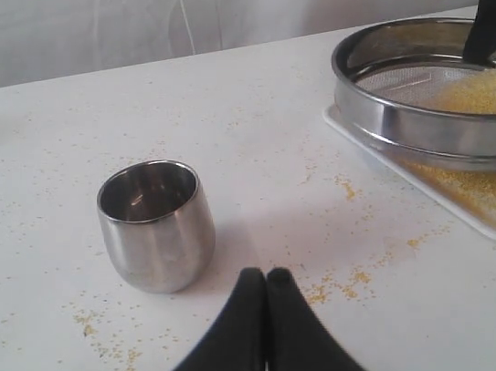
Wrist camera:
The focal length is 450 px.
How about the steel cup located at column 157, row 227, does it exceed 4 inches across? No.
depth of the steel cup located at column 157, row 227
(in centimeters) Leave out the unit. 26.5
